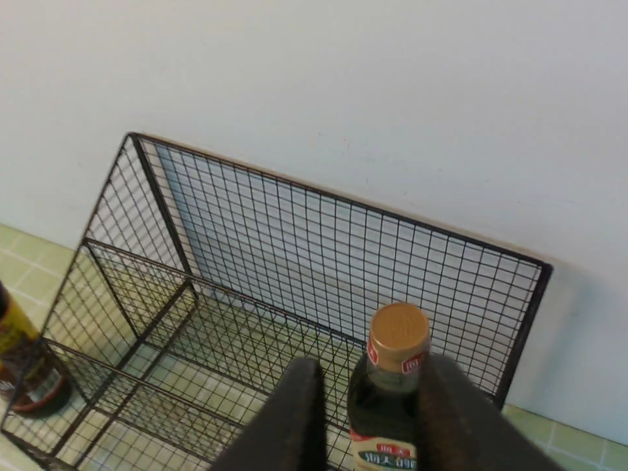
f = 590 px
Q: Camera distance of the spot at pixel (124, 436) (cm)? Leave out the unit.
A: 60.6
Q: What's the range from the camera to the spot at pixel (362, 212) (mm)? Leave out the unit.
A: 461
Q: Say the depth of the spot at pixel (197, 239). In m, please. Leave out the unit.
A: 0.614
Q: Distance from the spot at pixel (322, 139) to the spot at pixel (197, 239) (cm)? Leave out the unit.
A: 24.4
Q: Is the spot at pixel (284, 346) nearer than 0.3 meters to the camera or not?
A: no
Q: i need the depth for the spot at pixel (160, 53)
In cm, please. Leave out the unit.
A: 42.5
